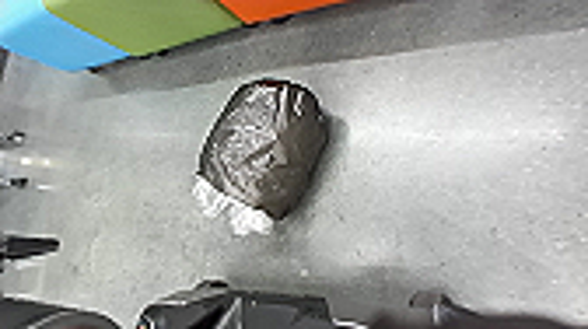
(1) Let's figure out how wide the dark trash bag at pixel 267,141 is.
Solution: 0.252 metres
